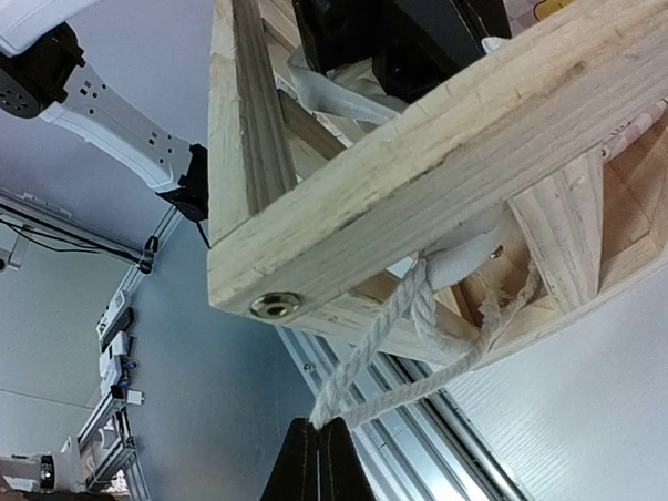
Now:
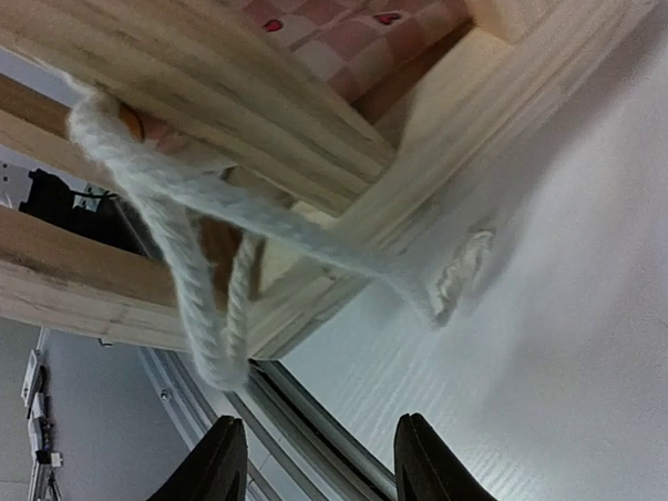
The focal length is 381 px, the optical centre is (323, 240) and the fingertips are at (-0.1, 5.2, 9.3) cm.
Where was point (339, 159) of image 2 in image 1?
[578, 282]
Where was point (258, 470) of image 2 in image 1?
[392, 437]
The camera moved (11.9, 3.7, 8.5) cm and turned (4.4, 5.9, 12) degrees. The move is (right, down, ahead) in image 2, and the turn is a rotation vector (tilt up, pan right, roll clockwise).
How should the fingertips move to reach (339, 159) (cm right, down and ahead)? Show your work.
In image 1: (578, 282)
Lens distortion: too large to triangulate
Depth ≈ 9.1 cm
Right of the camera = (x - centre x) × depth / focal length = (339 - 323) × 9.1 / 381 = 0.4 cm
Down from the camera = (y - centre y) × depth / focal length = (159 - 240) × 9.1 / 381 = -1.9 cm
Offset = (right, down, depth) - fingertips = (0.4, -1.9, 9.1) - (-0.1, 5.2, 9.3) = (0.5, -7.1, -0.2) cm
Between the fingers? no
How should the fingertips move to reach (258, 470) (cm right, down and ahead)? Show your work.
In image 1: (392, 437)
Lens distortion: too large to triangulate
Depth ≈ 23.2 cm
Right of the camera ≈ -4.5 cm
Down from the camera ≈ 16.2 cm
Offset = (right, down, depth) - fingertips = (-4.5, 16.2, 23.2) - (-0.1, 5.2, 9.3) = (-4.4, 11.0, 13.9) cm
Between the fingers? no
